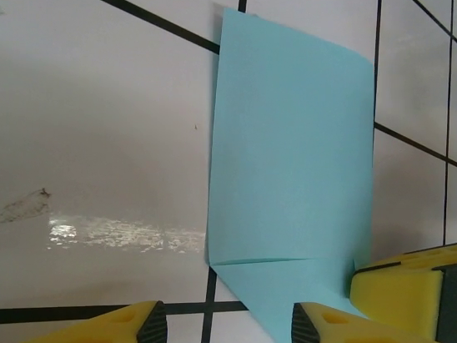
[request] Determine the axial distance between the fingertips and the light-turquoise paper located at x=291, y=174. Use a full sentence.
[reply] The approach depth from the fingertips to the light-turquoise paper located at x=291, y=174 is about 7.2 centimetres.
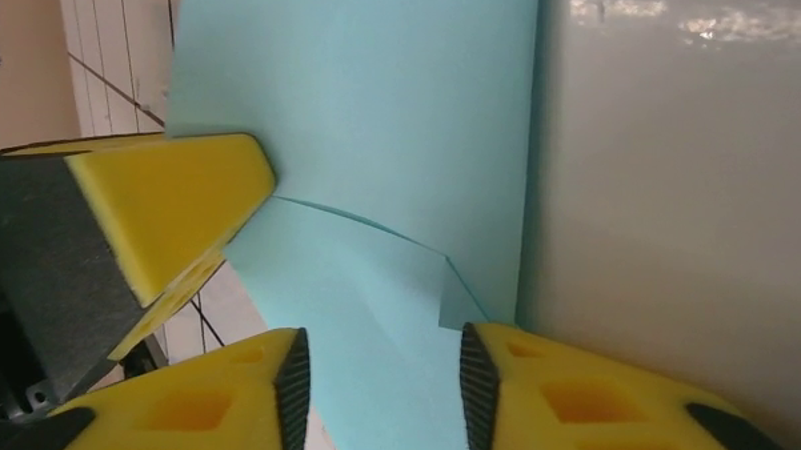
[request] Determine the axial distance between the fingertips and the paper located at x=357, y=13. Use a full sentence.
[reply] The approach depth from the fingertips to the paper located at x=357, y=13 is about 5.0 centimetres.
